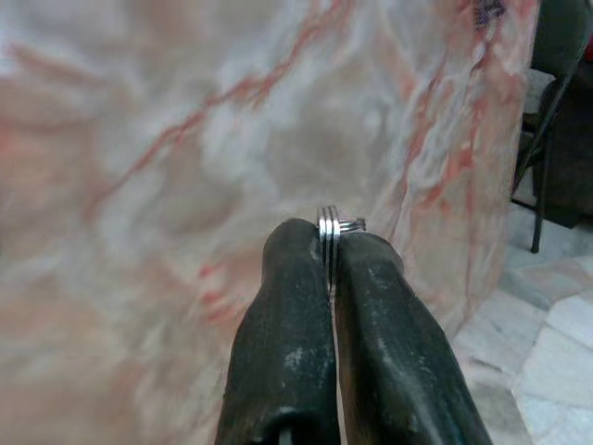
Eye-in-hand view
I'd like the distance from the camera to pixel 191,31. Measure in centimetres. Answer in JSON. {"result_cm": 21.6}
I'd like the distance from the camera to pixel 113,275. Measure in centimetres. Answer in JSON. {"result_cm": 22.8}
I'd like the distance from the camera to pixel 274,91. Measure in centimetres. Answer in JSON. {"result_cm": 26.6}
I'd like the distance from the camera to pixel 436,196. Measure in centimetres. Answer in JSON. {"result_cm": 48.2}
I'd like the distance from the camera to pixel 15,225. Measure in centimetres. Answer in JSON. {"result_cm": 18.7}
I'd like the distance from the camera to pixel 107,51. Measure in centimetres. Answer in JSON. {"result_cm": 19.1}
